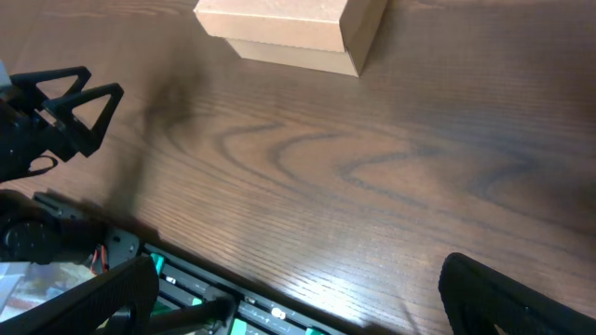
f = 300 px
claw tip to the box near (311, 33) distance (centimeters) = 28
